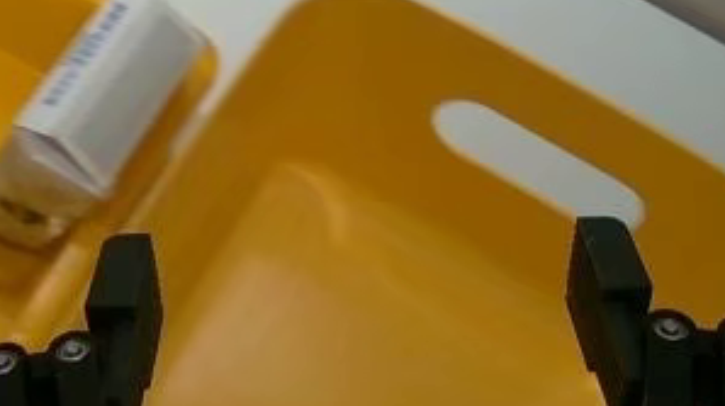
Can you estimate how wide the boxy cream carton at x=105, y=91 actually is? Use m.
I'd say 0.03 metres.
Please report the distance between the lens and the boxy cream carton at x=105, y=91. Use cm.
Around 27 centimetres.
